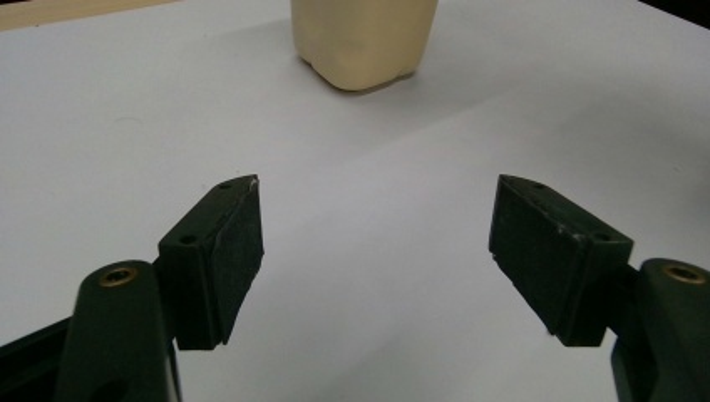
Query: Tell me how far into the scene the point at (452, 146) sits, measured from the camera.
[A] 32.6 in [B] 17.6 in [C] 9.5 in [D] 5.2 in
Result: C
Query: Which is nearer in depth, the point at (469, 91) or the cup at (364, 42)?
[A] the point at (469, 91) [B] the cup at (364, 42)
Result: B
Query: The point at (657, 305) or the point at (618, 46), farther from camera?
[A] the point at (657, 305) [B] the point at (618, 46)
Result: B
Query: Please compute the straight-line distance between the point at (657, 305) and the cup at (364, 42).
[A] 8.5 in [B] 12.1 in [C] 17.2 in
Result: A
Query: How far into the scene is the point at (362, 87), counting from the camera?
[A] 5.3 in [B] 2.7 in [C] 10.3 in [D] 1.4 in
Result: C
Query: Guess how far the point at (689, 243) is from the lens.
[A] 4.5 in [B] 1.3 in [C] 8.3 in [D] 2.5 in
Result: C
